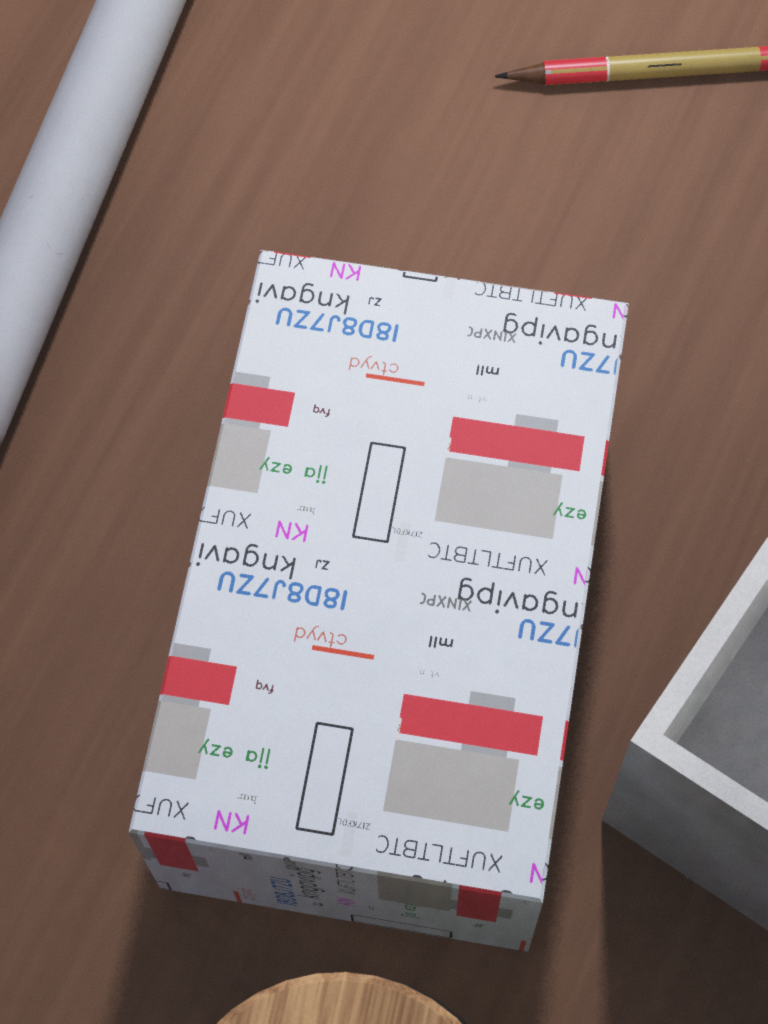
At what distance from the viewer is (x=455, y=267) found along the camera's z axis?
1.913 ft

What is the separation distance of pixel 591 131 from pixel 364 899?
25.1cm

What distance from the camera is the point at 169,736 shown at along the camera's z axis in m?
0.464

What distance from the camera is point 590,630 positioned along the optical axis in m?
0.539

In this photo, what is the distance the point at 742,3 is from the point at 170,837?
0.327 m

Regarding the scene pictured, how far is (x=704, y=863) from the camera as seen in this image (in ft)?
1.619

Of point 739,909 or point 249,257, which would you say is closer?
point 739,909

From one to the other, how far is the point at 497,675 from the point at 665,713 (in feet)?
0.136

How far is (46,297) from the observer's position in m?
0.559

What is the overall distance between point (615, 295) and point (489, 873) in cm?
19.9

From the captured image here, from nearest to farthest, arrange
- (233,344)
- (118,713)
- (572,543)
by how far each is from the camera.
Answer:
(572,543), (118,713), (233,344)

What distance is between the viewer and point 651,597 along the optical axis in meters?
0.543

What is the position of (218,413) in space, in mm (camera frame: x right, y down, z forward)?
(-47, -28, 566)

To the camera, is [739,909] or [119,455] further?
[119,455]

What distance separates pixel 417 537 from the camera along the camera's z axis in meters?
0.482

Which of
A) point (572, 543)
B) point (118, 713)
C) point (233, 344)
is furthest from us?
point (233, 344)

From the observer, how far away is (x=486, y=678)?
0.468 m

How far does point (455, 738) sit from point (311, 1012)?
0.301 ft

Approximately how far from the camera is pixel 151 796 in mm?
458

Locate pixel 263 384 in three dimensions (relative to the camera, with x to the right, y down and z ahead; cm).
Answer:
(-3.0, -3.2, 49.9)

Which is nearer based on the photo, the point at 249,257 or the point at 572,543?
the point at 572,543

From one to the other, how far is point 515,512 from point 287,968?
13.1 centimetres

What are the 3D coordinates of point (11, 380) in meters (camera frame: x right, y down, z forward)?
(-0.103, -0.037, 0.549)
